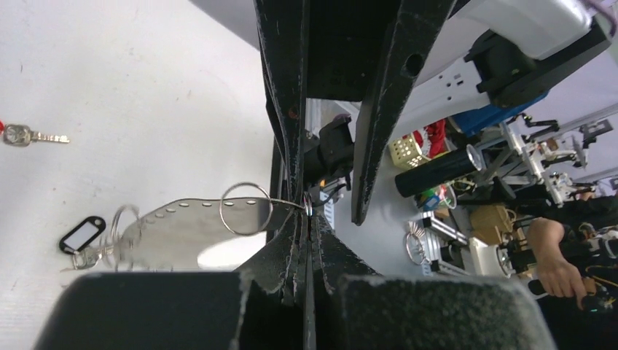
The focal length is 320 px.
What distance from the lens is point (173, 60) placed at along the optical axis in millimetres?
500

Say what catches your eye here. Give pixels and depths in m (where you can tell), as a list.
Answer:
- red key [32, 135]: 0.331 m
- keyring [267, 214]

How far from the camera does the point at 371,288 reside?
3.3 cm

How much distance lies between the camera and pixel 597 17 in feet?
1.048

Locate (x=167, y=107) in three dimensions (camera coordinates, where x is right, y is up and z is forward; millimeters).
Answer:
(-213, 103, 462)

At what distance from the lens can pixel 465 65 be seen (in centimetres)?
41.6

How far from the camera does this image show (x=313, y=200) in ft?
1.949

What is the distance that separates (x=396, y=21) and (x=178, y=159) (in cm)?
39.0

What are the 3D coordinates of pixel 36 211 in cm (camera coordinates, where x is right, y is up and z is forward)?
(-27.5, -3.4, 31.1)

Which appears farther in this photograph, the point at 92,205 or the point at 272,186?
the point at 272,186

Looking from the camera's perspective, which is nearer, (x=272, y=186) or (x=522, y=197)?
(x=272, y=186)

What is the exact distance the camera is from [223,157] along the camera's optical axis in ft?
1.631

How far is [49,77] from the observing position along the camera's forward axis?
0.365 m

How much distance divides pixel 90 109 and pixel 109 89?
0.042 meters

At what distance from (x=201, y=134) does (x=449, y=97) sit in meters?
0.366

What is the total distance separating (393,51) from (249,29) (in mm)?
602

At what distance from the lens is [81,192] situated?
1.130ft

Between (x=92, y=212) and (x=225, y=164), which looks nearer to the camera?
(x=92, y=212)
